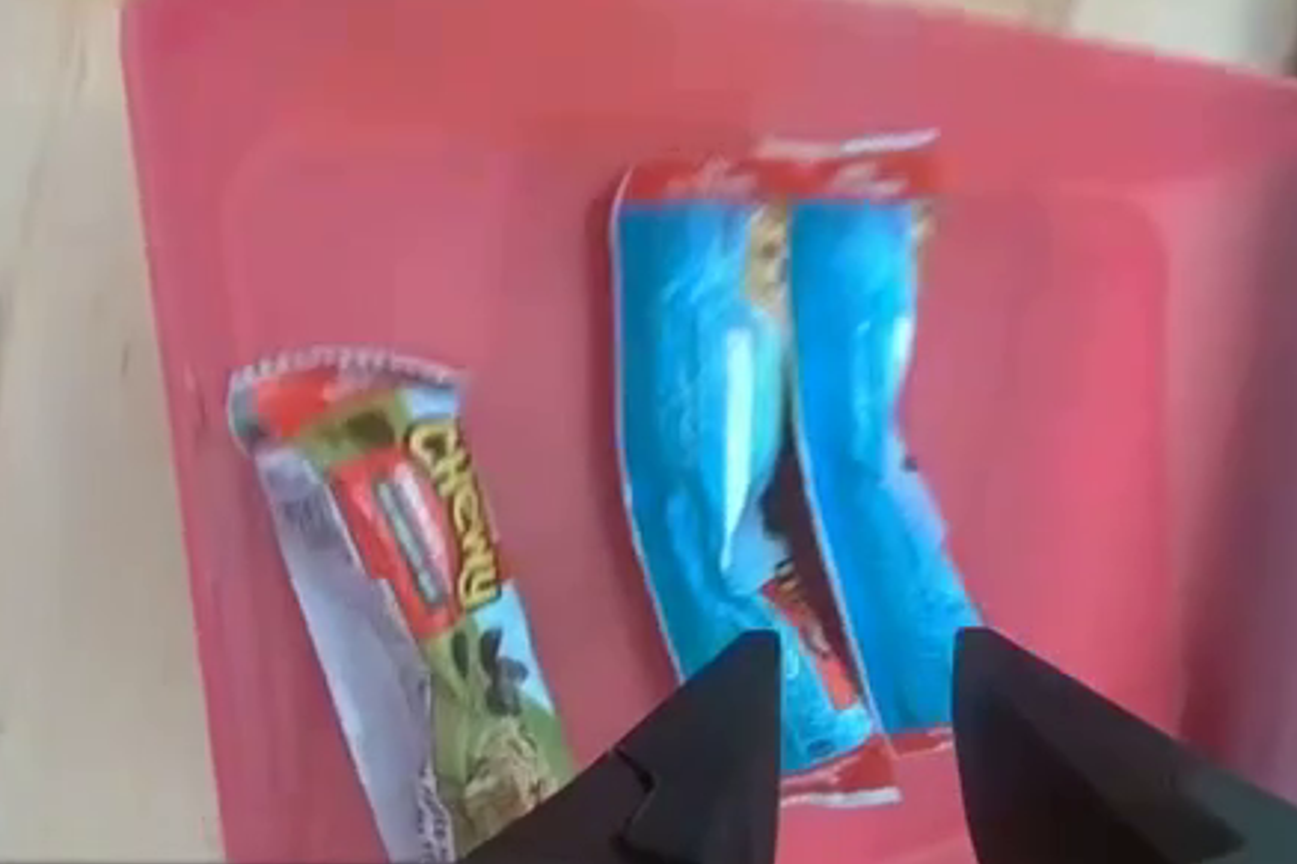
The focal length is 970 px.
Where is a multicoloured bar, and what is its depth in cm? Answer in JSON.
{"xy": [408, 630], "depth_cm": 15.8}
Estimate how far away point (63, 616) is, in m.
0.152
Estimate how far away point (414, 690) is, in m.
0.160
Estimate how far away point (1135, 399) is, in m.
0.274
